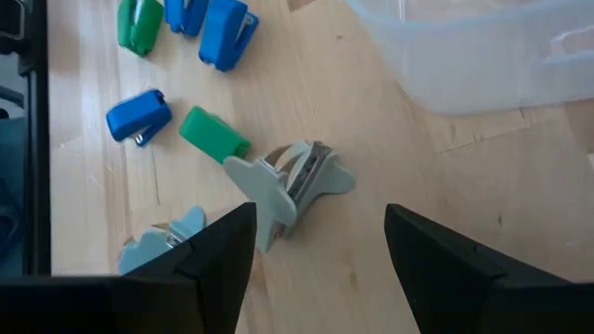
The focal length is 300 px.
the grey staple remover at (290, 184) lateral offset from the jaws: Left: 0.013 m
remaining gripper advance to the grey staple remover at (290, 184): 0.032 m
